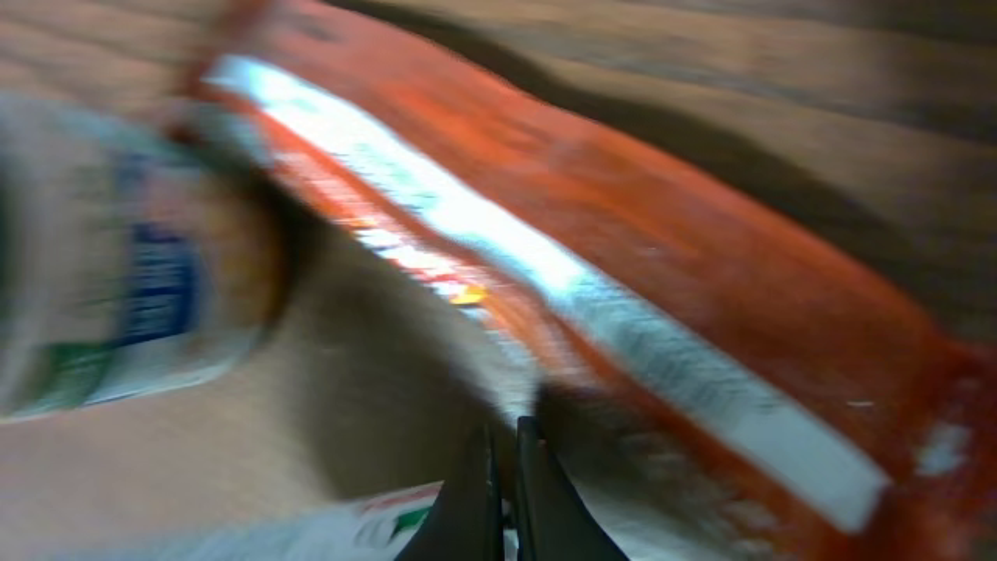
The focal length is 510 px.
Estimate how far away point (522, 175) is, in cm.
9.4
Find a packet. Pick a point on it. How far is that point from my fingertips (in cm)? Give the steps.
Where the fingertips would meet: at (493, 464), depth ~ 9.5 cm
Packet: at (683, 309), depth ~ 8.6 cm
Ahead = object depth - fingertip depth = 8.6 - 9.5 = -0.9 cm
Right of the fingertips ~ 3.2 cm
Down from the fingertips ~ -3.0 cm
Total distance = sqrt(ahead**2 + right**2 + down**2) = sqrt((-0.9)**2 + 3.2**2 + (-3.0)**2) = 4.5 cm
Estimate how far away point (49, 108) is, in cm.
9.6
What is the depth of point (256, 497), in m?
0.136
